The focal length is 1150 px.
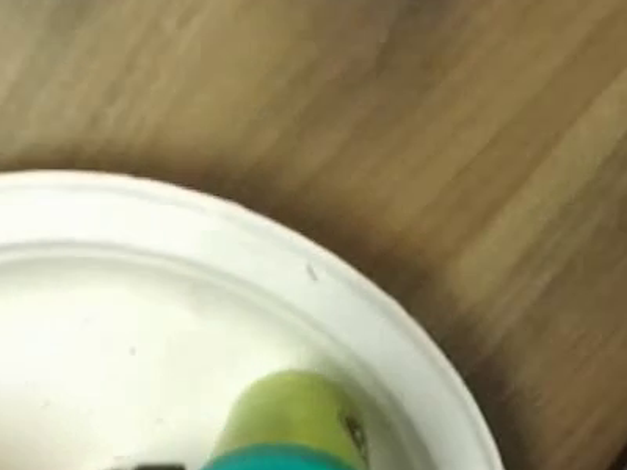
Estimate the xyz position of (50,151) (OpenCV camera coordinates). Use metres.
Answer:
(-0.064, -0.020, 0.280)

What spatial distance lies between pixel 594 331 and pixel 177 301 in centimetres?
10.7

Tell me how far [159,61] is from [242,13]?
23 millimetres

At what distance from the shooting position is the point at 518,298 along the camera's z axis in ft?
0.962

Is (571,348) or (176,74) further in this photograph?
(571,348)

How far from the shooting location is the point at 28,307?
289 mm

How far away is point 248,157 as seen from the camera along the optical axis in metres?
0.282

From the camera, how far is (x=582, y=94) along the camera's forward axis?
0.278 metres

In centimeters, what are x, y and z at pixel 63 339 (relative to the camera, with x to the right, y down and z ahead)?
(-6.4, 2.7, 29.2)

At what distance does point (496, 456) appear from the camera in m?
0.283

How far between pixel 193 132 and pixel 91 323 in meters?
0.056

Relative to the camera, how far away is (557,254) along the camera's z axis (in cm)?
29.0

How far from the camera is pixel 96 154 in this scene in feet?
0.921

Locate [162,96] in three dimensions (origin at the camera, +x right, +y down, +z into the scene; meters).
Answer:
(-0.036, -0.033, 0.277)

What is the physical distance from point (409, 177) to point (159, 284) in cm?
6.7

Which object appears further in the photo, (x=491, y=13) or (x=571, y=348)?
(x=571, y=348)

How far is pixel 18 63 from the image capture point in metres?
0.274

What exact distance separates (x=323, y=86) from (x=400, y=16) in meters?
0.024

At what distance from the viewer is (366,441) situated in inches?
11.63
